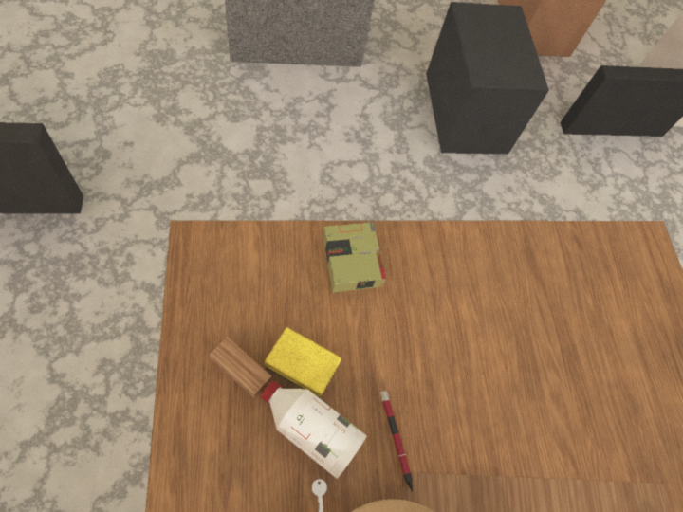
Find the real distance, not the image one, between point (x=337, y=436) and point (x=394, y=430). 108 mm
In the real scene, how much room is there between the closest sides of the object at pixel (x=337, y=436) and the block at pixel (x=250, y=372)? 9 mm
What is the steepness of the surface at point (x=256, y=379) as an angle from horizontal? 0°
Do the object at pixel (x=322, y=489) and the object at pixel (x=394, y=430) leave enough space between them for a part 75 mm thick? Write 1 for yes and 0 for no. 1
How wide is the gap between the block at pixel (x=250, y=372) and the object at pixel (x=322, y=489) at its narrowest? 142 mm
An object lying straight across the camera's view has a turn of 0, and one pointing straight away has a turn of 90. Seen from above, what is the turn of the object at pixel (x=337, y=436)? 36°
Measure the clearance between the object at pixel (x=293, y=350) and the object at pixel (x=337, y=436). 5 mm
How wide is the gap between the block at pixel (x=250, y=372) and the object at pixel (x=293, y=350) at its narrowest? 9 mm
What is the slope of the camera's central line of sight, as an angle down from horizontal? 62°
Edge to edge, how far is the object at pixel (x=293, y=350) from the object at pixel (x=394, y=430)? 75 mm
